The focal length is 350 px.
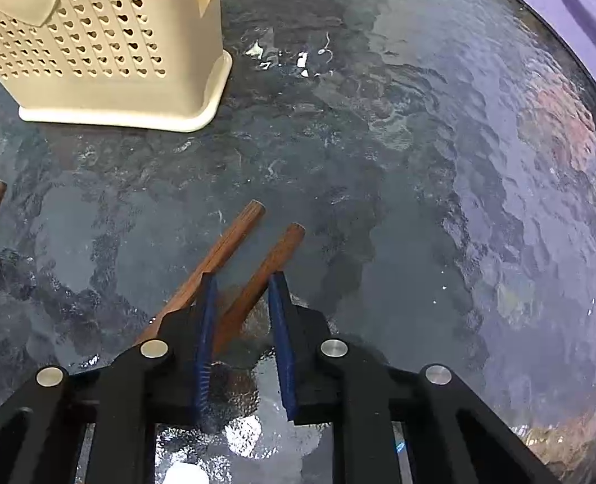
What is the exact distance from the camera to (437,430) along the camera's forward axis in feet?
0.20

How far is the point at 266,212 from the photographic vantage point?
147 mm

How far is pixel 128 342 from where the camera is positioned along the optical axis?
0.12 metres

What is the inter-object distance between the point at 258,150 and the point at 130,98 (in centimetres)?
6.7

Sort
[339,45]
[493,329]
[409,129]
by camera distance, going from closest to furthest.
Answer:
[493,329], [409,129], [339,45]

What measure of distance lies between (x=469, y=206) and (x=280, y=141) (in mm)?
99

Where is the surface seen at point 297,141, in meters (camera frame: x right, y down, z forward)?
(0.000, -0.048, 0.161)

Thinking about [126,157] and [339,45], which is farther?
[339,45]

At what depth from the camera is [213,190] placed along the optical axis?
0.488 feet

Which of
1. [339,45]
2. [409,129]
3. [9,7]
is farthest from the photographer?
[339,45]

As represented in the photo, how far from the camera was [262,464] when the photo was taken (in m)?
0.11

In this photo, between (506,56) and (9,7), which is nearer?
(9,7)

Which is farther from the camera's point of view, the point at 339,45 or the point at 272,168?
the point at 339,45

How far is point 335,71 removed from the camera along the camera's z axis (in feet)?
0.59

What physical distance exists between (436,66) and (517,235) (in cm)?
11.7

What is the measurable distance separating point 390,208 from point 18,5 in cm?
18.3

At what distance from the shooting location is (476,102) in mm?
183

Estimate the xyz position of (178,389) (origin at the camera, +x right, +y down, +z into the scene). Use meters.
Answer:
(-0.025, 0.034, 0.070)

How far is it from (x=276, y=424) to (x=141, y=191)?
0.381ft

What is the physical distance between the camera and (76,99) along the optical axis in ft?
0.46

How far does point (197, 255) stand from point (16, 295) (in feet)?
0.30

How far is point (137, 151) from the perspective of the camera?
0.502ft

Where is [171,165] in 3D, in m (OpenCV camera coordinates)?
(-0.059, -0.035, 0.152)
